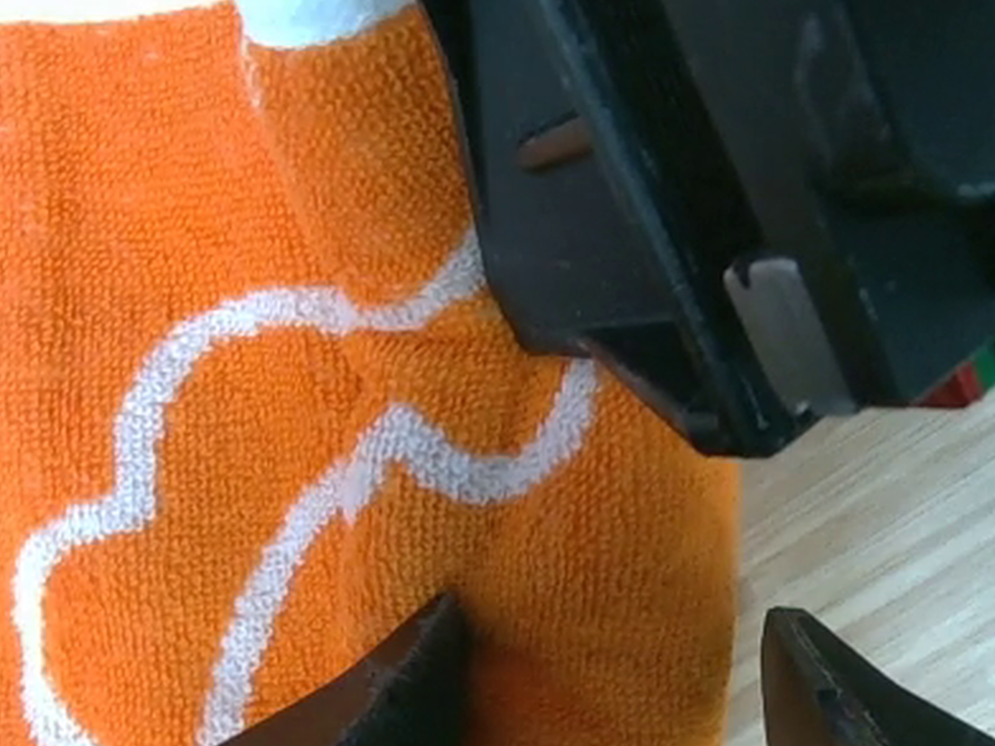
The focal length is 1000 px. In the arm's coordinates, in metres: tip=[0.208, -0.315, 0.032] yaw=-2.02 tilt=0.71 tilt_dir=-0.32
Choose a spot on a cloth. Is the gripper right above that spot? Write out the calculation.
Cloth: at (187, 403)
Spot straight below the gripper: (621, 632)
Gap right in the picture ~ -0.067 m
Gap up in the picture ~ 0.033 m
Picture right, in the arm's axes = (cos(yaw), sin(yaw)) = (cos(-2.02), sin(-2.02)) = (-0.434, -0.901)
Picture up, in the arm's axes = (-sin(yaw), cos(yaw)) = (0.901, -0.434)
Move = gap right * picture right + gap up * picture up = -0.067 * (-0.434, -0.901) + 0.033 * (0.901, -0.434) = (0.059, 0.046) m
Goal = tip + move = (0.208, -0.315) + (0.059, 0.046) = (0.267, -0.269) m
Distance to move = sqrt(0.059**2 + 0.046**2) = 0.075 m
Lined up (within 0.02 m)? 0.075 >= 0.02, so no
